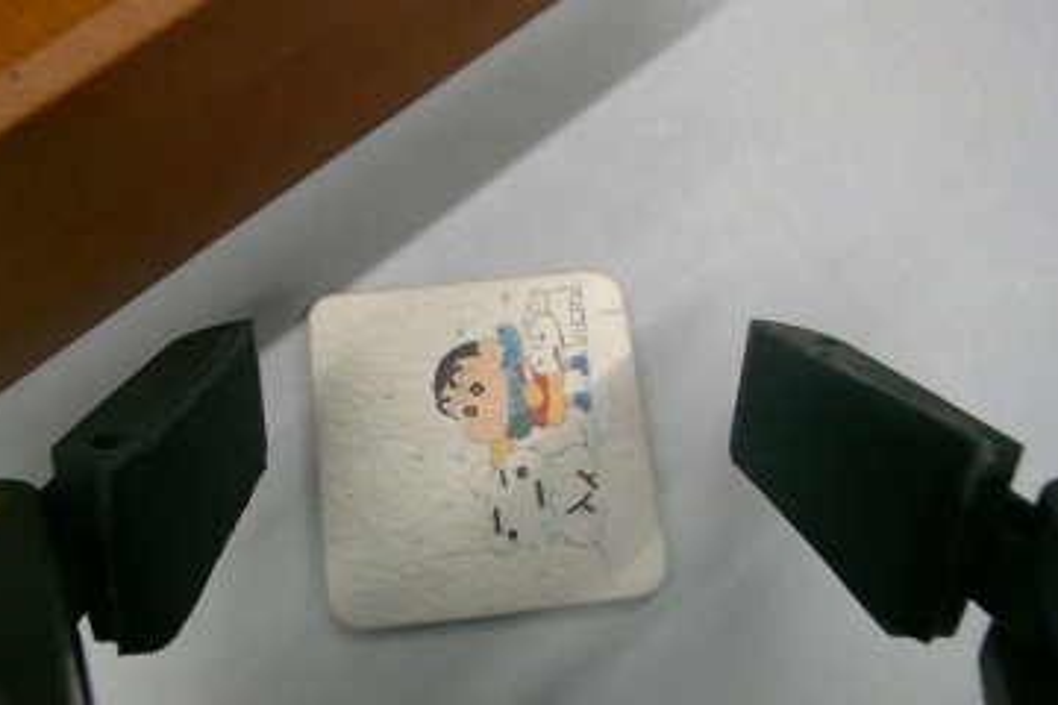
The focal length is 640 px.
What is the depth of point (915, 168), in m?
0.130
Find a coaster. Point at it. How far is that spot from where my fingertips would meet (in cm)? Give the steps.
Where the fingertips would meet: at (515, 364), depth ≈ 11.2 cm
Coaster: at (492, 497), depth ≈ 10.9 cm
Forward = object depth - fingertip depth = 10.9 - 11.2 = -0.3 cm
Right of the fingertips ≈ -0.4 cm
Down from the fingertips ≈ 2.3 cm
Distance = √(forward² + right² + down²) = √((-0.3)² + (-0.4)² + 2.3²) = 2.4 cm
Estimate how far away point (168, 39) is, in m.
0.077
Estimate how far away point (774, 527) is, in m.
0.115
